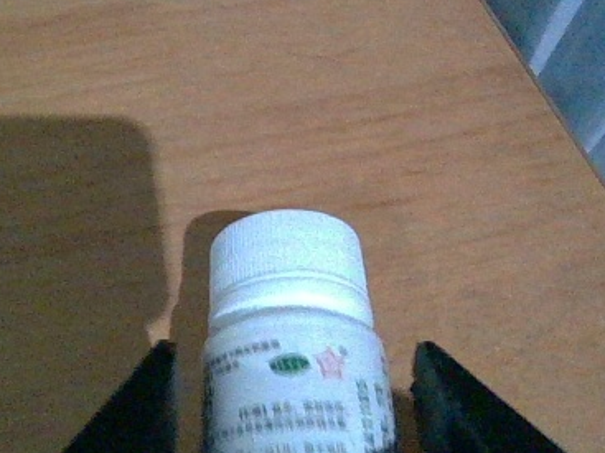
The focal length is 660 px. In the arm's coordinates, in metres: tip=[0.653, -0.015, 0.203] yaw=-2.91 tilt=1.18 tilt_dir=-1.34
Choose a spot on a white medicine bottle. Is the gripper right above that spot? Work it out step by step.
White medicine bottle: pixel (290, 392)
Spot straight below the gripper: (289, 365)
Error right in the picture ≈ -0.001 m
Error up in the picture ≈ -0.008 m
Picture right, in the arm's axes = (cos(yaw), sin(yaw)) = (cos(-2.91), sin(-2.91)) = (-0.973, -0.230)
Picture up, in the arm's axes = (-sin(yaw), cos(yaw)) = (0.230, -0.973)
Move = error right × picture right + error up × picture up = -0.001 × (-0.973, -0.230) + (-0.008) × (0.230, -0.973) = (-0.001, 0.008) m
Target = tip + move = (0.653, -0.015) + (-0.001, 0.008) = (0.652, -0.007) m
Length of the move = √((-0.001)² + 0.008²) = 0.008 m
Lined up (within 0.02 m)? 0.008 < 0.02, so yes
